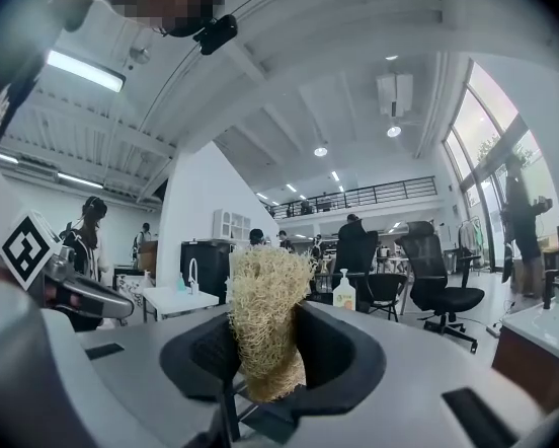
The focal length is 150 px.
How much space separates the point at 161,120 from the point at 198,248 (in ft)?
6.105

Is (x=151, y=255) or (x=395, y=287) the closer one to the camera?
(x=395, y=287)

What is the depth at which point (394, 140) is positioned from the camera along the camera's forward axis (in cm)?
502.0

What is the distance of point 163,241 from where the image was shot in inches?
62.07

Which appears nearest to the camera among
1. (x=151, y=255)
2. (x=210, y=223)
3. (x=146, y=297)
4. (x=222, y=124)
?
(x=146, y=297)

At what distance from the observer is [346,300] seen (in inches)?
23.60

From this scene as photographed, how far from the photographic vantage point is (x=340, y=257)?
1.441 m

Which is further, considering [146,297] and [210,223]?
[210,223]

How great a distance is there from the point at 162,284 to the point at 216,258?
2.407 feet

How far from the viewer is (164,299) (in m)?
0.976

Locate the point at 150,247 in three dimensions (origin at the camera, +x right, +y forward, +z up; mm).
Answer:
(-2261, 2203, -412)

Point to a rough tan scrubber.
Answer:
[264,304]

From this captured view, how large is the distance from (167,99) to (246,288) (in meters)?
2.359

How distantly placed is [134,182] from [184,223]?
2478 mm

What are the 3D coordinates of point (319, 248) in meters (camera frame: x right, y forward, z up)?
(1.226, 4.617, -0.758)

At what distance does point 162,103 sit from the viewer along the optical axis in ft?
4.354

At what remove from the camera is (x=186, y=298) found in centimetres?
109.7

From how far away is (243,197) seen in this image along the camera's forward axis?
13.758ft
